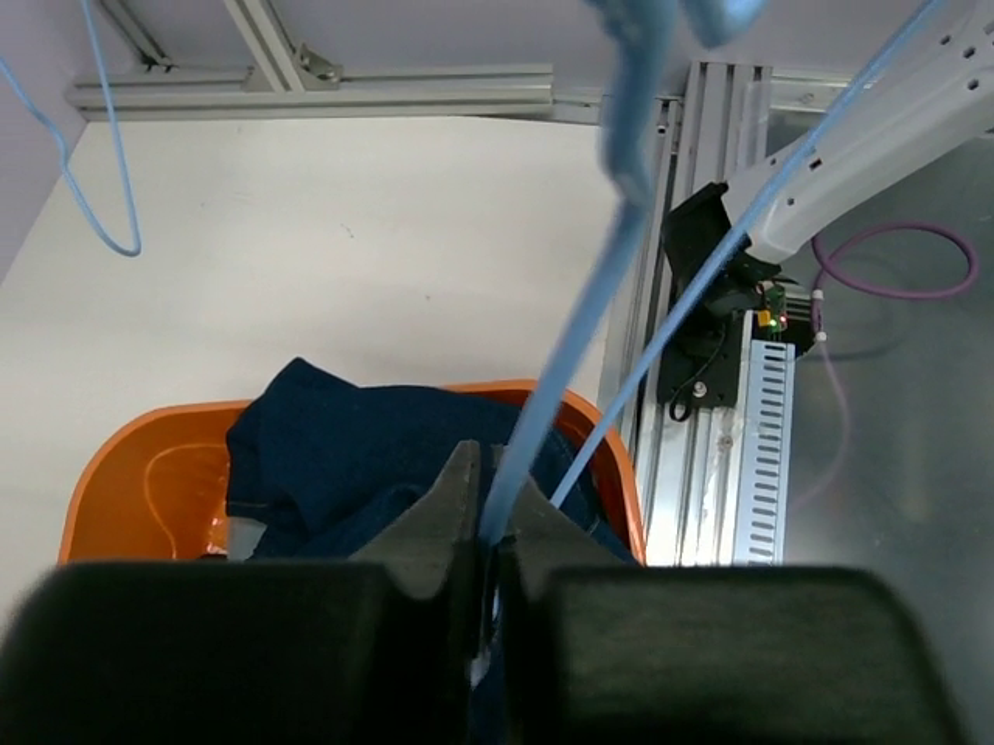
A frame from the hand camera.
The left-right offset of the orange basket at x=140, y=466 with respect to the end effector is 268 mm left.
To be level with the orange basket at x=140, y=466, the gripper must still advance 157 mm.
